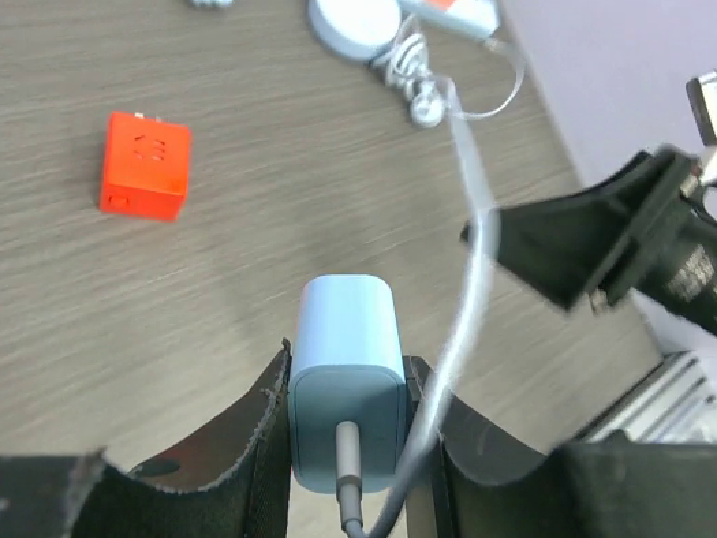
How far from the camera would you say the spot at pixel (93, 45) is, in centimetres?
47.1 centimetres

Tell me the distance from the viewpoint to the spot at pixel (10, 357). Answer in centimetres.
38.0 centimetres

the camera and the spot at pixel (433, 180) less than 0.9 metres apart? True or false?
true

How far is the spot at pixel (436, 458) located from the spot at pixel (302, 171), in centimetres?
47.8 centimetres

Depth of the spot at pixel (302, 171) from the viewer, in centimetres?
53.8 centimetres

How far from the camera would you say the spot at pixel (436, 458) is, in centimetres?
8.2 centimetres

